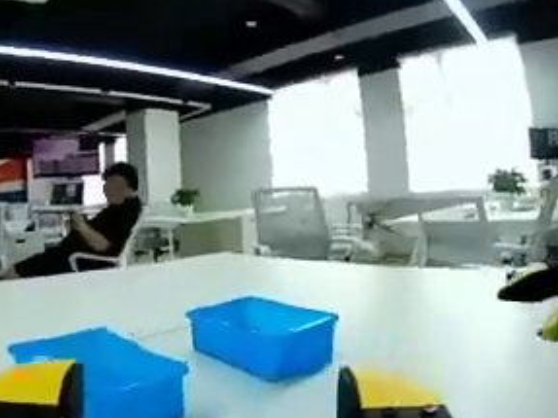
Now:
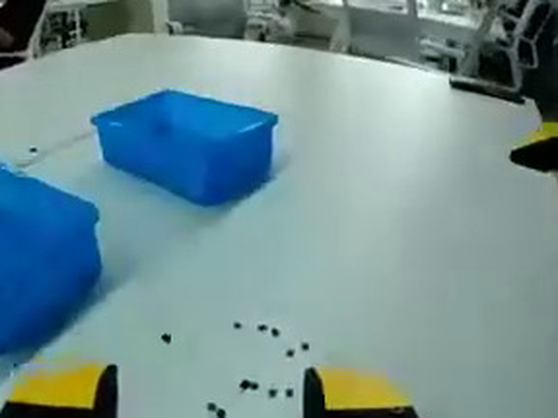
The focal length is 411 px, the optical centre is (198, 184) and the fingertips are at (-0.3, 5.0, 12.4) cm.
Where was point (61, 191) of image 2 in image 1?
[157, 354]
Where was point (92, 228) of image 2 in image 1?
[180, 379]
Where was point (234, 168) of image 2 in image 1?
[300, 355]
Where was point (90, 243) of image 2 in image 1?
[177, 390]
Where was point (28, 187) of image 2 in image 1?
[132, 348]
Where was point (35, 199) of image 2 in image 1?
[135, 359]
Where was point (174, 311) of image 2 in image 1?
out of view
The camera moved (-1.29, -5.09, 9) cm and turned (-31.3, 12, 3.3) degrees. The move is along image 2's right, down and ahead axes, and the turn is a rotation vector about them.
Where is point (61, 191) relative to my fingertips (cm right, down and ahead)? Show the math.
Same point in image 1: (157, 354)
Lens distortion: too large to triangulate
Depth by eye ≈ 29.7 cm
Right of the camera ≈ -10.4 cm
Down from the camera ≈ 0.5 cm
Offset = (right, down, depth) - fingertips = (-10.4, 0.5, 29.7) - (-0.3, 5.0, 12.4) = (-10.1, -4.5, 17.3) cm
Is that point where the fingertips would close? no
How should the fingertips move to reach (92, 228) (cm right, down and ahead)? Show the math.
Same point in image 1: (180, 379)
Lens distortion: too large to triangulate
Depth by eye ≈ 27.3 cm
Right of the camera ≈ -7.3 cm
Down from the camera ≈ 3.0 cm
Offset = (right, down, depth) - fingertips = (-7.3, 3.0, 27.3) - (-0.3, 5.0, 12.4) = (-7.0, -2.0, 14.9) cm
Is that point where the fingertips would close? no
